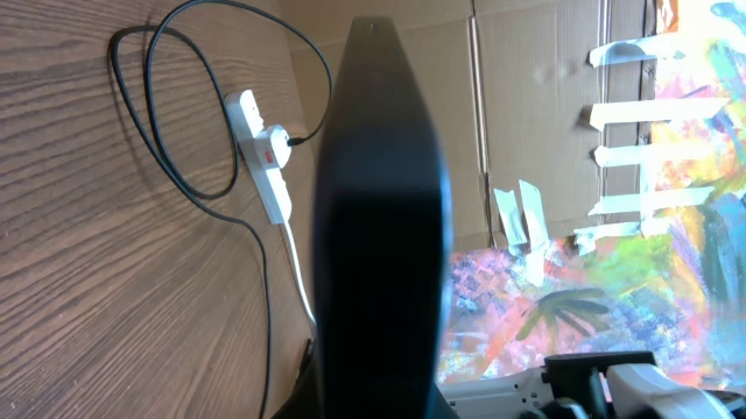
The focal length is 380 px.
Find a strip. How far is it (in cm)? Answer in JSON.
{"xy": [661, 109], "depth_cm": 96.3}
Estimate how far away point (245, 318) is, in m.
0.461
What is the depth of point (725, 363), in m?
1.261
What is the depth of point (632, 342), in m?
1.231
